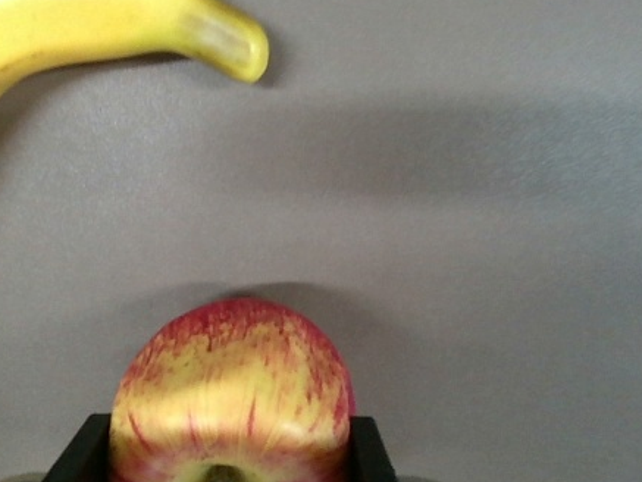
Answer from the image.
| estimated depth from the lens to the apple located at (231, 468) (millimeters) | 139 |
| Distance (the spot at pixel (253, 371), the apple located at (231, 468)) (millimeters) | 26 |
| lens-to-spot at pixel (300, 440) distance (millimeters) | 130 |
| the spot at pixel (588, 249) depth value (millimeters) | 197 |
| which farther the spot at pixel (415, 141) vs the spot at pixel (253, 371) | spot at pixel (415, 141) |
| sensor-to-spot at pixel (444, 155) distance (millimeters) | 189 |
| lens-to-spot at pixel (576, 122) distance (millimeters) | 190 |
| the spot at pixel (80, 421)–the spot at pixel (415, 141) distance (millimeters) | 154 |
